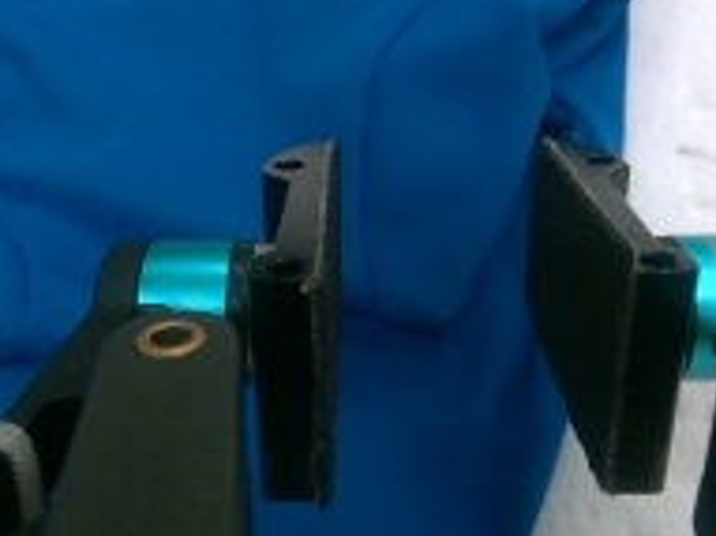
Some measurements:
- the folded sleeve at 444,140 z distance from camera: 0.132 m
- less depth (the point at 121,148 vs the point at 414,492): the point at 414,492
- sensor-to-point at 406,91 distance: 0.139 m
